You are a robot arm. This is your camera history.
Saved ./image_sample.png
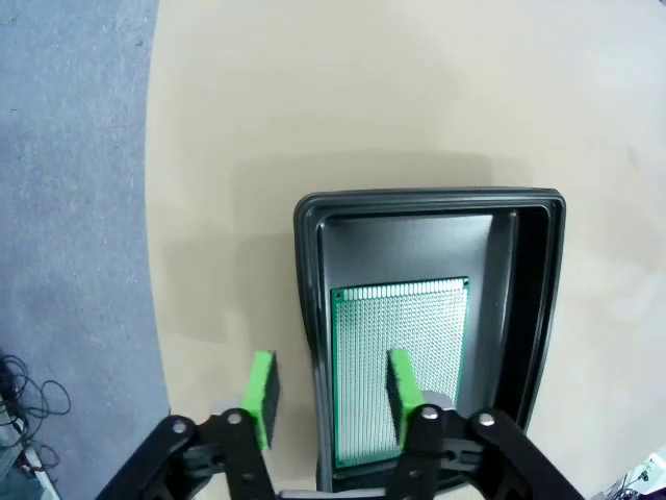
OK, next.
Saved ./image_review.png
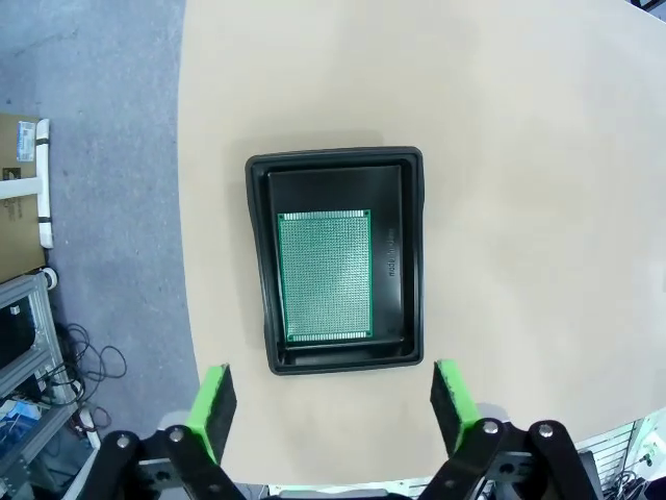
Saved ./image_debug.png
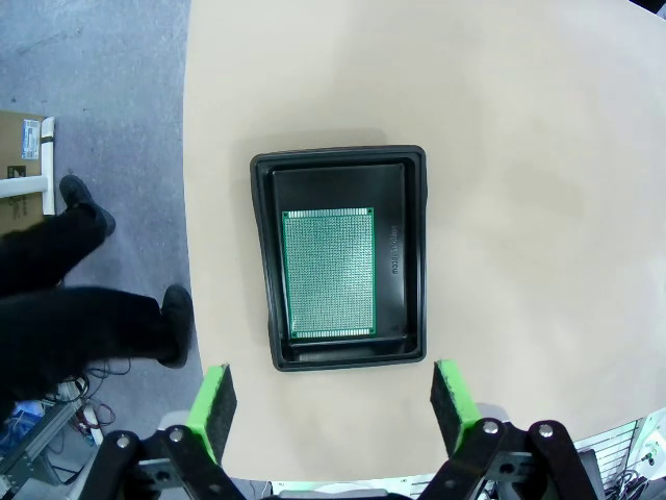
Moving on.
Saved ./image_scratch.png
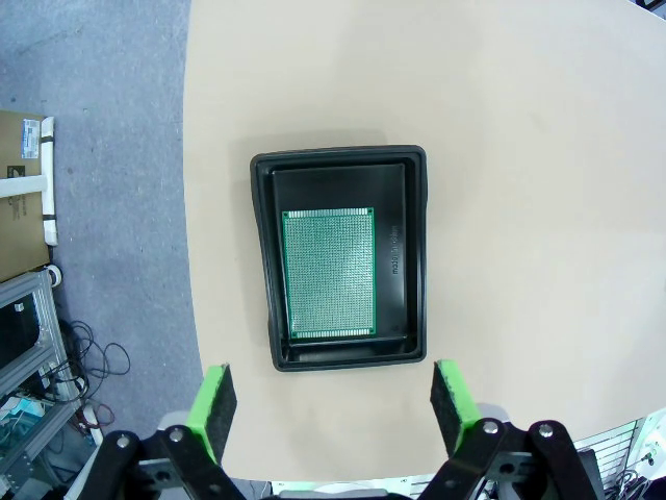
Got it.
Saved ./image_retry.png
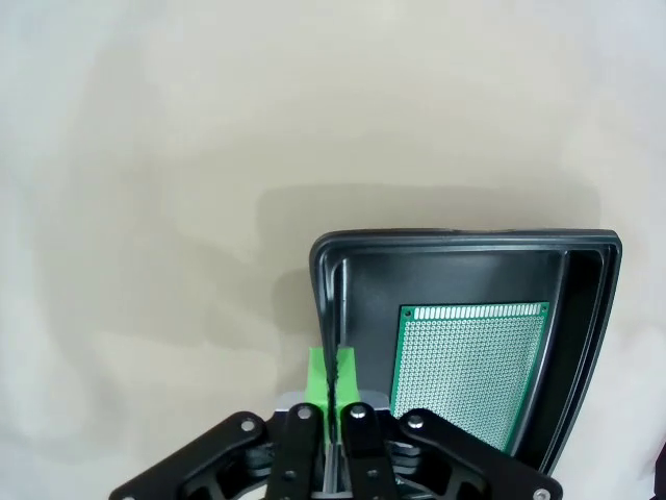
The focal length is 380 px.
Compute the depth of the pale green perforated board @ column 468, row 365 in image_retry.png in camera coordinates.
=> Roughly 16.2 cm from the viewpoint.
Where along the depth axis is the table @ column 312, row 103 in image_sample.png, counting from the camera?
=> It's roughly 16.4 cm from the lens.
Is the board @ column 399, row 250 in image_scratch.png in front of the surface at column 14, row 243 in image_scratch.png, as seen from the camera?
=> Yep
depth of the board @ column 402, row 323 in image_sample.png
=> The board @ column 402, row 323 in image_sample.png sits about 19.6 cm away.
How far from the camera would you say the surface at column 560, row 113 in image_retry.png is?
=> Roughly 14.5 cm.
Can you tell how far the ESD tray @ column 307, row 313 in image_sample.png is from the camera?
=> The ESD tray @ column 307, row 313 in image_sample.png sits about 15.2 cm away.
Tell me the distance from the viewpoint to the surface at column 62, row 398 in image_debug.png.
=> The camera is 115.9 cm from the surface at column 62, row 398 in image_debug.png.
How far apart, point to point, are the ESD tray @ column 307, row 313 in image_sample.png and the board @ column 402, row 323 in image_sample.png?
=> It's about 6.6 cm.
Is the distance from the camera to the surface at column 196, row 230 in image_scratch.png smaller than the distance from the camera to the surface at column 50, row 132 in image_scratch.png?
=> Yep
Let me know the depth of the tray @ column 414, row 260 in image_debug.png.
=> Looks like 30.9 cm.
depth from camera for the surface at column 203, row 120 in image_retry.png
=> Estimated at 13.9 cm.
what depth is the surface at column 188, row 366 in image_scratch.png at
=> It's about 130.0 cm away.
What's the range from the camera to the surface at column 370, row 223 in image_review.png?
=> Approximately 31.9 cm.
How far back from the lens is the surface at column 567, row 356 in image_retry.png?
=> About 15.0 cm.
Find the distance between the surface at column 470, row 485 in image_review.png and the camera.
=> Maybe 7.4 cm.
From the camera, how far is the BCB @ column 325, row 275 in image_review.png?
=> I'd say 32.8 cm.
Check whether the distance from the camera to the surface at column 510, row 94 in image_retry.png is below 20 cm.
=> Yep
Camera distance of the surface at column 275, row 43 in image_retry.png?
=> The depth is 13.2 cm.
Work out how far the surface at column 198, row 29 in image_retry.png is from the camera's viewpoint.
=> About 12.8 cm.
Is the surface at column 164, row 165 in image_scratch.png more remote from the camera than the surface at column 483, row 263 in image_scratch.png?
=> Yep
